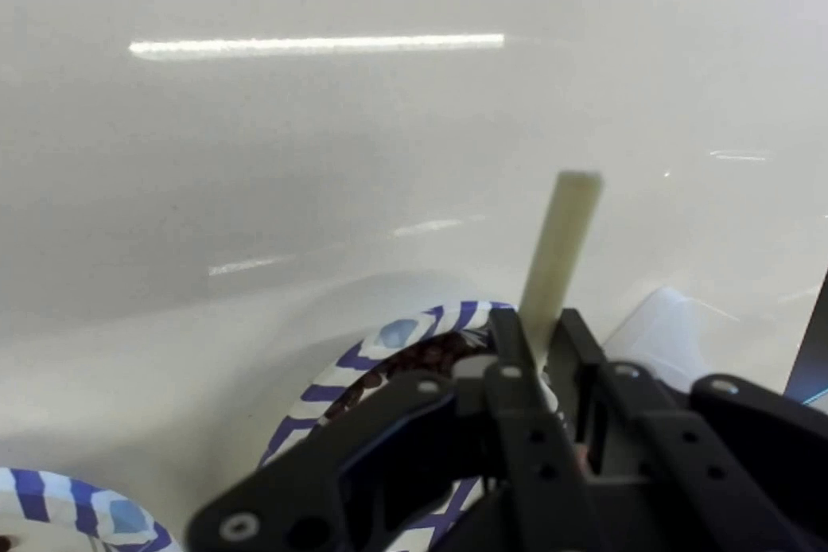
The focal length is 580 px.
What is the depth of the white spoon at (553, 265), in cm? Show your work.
True size ≈ 1.1 cm
Edge pixels: (532, 259), (573, 272)
Size in the image = √((573 − 532)² + (272 − 259)²) = 43 px
Depth = focal length × true size ÷ size in the image = 580 × 1.1 ÷ 43 = 14.8 cm
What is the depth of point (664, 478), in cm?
9.2
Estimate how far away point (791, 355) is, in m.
0.463
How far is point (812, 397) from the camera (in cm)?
58.5
